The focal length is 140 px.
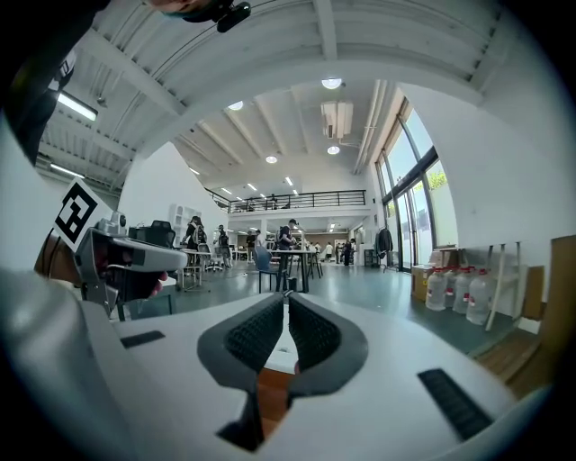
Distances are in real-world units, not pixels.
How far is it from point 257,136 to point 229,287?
6.609 meters

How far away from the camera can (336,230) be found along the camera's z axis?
21.909ft

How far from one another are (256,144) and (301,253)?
6.742 metres

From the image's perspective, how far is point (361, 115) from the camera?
11.545 feet

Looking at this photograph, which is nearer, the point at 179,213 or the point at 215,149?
the point at 179,213

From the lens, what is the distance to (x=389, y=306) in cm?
140.9

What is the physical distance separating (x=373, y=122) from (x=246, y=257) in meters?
7.557

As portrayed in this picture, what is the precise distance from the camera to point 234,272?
387.2 cm

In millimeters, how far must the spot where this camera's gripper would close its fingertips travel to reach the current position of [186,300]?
2203

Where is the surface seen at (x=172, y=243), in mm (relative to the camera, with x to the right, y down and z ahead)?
(-2012, 276, 1894)

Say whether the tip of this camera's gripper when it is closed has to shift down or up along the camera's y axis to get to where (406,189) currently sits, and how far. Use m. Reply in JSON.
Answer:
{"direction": "up", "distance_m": 1.124}

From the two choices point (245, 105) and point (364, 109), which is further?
point (245, 105)

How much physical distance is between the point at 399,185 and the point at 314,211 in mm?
3699

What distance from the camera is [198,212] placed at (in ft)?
12.871

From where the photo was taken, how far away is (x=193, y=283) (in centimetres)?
224.7

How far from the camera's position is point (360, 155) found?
16.050ft

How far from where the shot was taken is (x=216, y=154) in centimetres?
664.8

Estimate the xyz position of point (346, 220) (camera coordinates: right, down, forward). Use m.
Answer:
(2.753, -0.358, 6.304)

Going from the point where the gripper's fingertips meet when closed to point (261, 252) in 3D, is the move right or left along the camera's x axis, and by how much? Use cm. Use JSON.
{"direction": "left", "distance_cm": 47.0}

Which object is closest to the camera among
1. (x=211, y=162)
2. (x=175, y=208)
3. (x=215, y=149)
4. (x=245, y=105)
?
(x=175, y=208)

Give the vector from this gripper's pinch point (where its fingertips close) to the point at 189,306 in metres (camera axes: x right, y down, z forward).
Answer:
(-1.250, 0.943, 1.224)

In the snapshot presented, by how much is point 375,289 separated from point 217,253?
4.551 metres

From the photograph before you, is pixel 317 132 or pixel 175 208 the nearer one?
pixel 175 208

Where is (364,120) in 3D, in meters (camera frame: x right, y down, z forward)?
(2.623, -3.778, 3.663)

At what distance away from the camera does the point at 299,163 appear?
277.58 inches

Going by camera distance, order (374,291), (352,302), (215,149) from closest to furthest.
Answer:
(352,302) → (374,291) → (215,149)

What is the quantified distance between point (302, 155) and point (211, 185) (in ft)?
20.426
